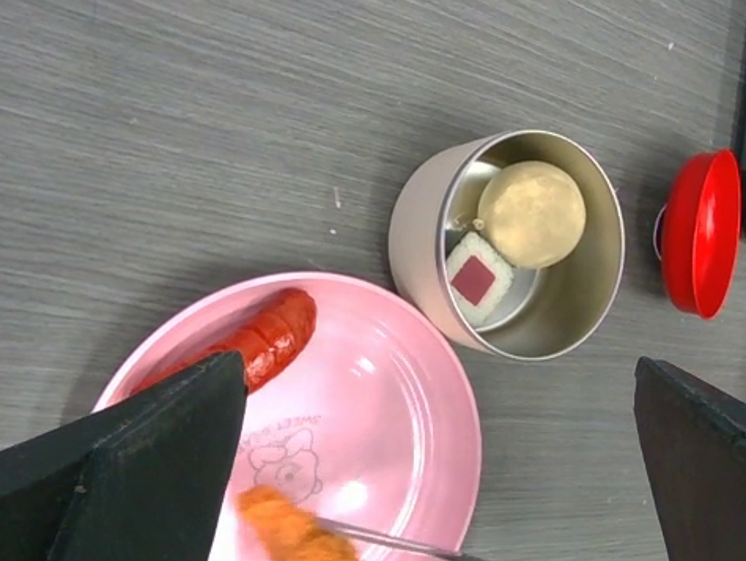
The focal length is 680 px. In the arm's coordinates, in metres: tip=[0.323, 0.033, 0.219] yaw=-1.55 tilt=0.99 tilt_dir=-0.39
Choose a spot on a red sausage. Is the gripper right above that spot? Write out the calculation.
Red sausage: at (269, 341)
Where the gripper would land: (233, 323)
Offset right in the image ≈ 0.015 m
Offset up in the image ≈ -0.008 m
Image right, in the arm's axes = (cos(yaw), sin(yaw)) = (cos(-1.55), sin(-1.55)) = (0.021, -1.000)
Image up, in the arm's axes = (-sin(yaw), cos(yaw)) = (1.000, 0.021)
Move = offset right * image right + offset up * image up = 0.015 * (0.021, -1.000) + (-0.008) * (1.000, 0.021) = (-0.008, -0.015) m
Target = tip + move = (0.323, 0.033) + (-0.008, -0.015) = (0.315, 0.018) m
Distance to move = sqrt((-0.008)^2 + (-0.015)^2) = 0.017 m
Lined up (within 0.02 m)? 0.017 < 0.02, so yes
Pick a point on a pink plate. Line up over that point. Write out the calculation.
Pink plate: at (362, 427)
Where the gripper would land: (233, 323)
Offset right in the image ≈ 0.072 m
Offset up in the image ≈ -0.059 m
Image right, in the arm's axes = (cos(yaw), sin(yaw)) = (cos(-1.55), sin(-1.55)) = (0.021, -1.000)
Image up, in the arm's axes = (-sin(yaw), cos(yaw)) = (1.000, 0.021)
Move = offset right * image right + offset up * image up = 0.072 * (0.021, -1.000) + (-0.059) * (1.000, 0.021) = (-0.057, -0.073) m
Target = tip + move = (0.323, 0.033) + (-0.057, -0.073) = (0.266, -0.040) m
Distance to move = sqrt((-0.057)^2 + (-0.073)^2) = 0.093 m
Lined up before the move (within 0.02 m)? 0.093 >= 0.02, so no
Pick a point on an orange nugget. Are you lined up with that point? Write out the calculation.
Orange nugget: at (312, 555)
Where the gripper would land: (233, 323)
Offset right in the image ≈ 0.025 m
Offset up in the image ≈ -0.099 m
Image right, in the arm's axes = (cos(yaw), sin(yaw)) = (cos(-1.55), sin(-1.55)) = (0.021, -1.000)
Image up, in the arm's axes = (-sin(yaw), cos(yaw)) = (1.000, 0.021)
Move = offset right * image right + offset up * image up = 0.025 * (0.021, -1.000) + (-0.099) * (1.000, 0.021) = (-0.098, -0.027) m
Target = tip + move = (0.323, 0.033) + (-0.098, -0.027) = (0.225, 0.006) m
Distance to move = sqrt((-0.098)^2 + (-0.027)^2) = 0.102 m
Lined up (within 0.02 m)? 0.102 >= 0.02, so no
